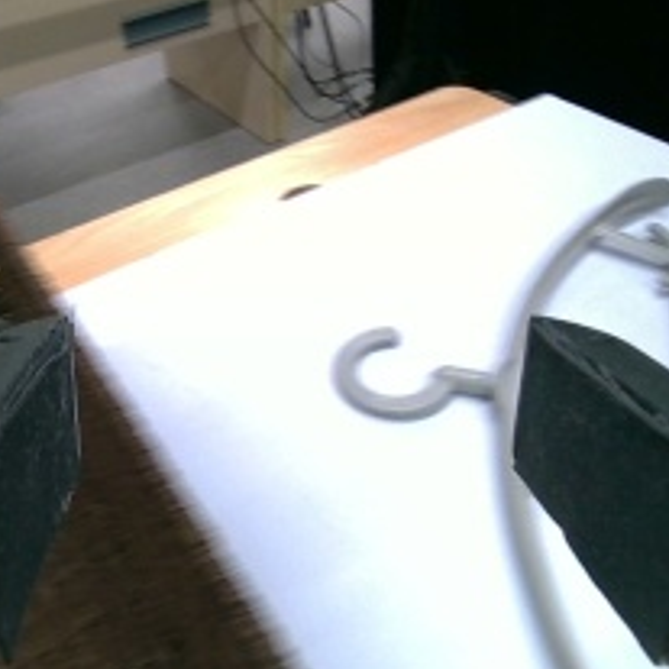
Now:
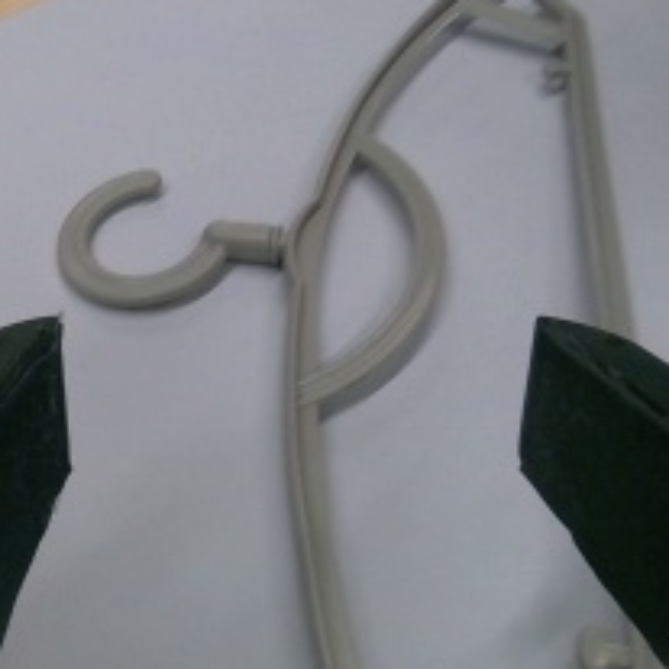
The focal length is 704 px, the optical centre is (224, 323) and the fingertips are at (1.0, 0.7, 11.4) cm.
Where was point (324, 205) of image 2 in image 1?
[517, 357]
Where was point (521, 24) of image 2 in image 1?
[637, 245]
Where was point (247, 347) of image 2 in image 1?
[473, 449]
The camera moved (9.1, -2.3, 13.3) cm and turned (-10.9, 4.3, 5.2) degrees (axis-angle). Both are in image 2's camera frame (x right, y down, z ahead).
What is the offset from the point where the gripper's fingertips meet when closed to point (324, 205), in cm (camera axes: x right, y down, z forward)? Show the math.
Match in image 1: (517, 357)
Lens distortion: small
Without the rotation = (517, 357) rotated by (10.9, -4.3, -5.2) degrees = (456, 199)
Disparity in x = 456 - 324 = 132 px
Pixels from centre = 456 - 224 = 232 px
Depth = (focal length * move right - pixels from centre * move ahead) / disparity = (704 * 9.1 - 232 * 13.3) / 132 = (6406.4 - 3085.6) / 132 = 3320.8 / 132 = 25.2 cm
Right of the camera = (x - centre x) * depth / focal length = (324 - 224) * 25.2 / 704 = 3.6 cm
Down from the camera = (y - centre y) * depth / focal length = (205 - 323) * 25.2 / 704 = -4.2 cm
Offset = (right, down, depth) - fingertips = (3.6, -4.2, 25.2) - (1.0, 0.7, 11.4) = (2.6, -4.9, 13.8) cm
Would the fingertips close on that exact spot? no
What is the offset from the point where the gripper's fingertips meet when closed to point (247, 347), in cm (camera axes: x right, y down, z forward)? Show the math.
Match in image 1: (473, 449)
Lens distortion: small
Without the rotation = (473, 449) rotated by (10.9, -4.3, -5.2) degrees = (416, 293)
Disparity in x = 416 - 247 = 169 px
Pixels from centre = 416 - 224 = 192 px
Depth = (focal length * move right - pixels from centre * move ahead) / disparity = (704 * 9.1 - 192 * 13.3) / 169 = (6406.4 - 2553.6) / 169 = 3852.8 / 169 = 22.8 cm
Right of the camera = (x - centre x) * depth / focal length = (247 - 224) * 22.8 / 704 = 0.7 cm
Down from the camera = (y - centre y) * depth / focal length = (347 - 323) * 22.8 / 704 = 0.8 cm
Offset = (right, down, depth) - fingertips = (0.7, 0.8, 22.8) - (1.0, 0.7, 11.4) = (-0.3, 0.1, 11.4) cm
Would the fingertips close on that exact spot? no
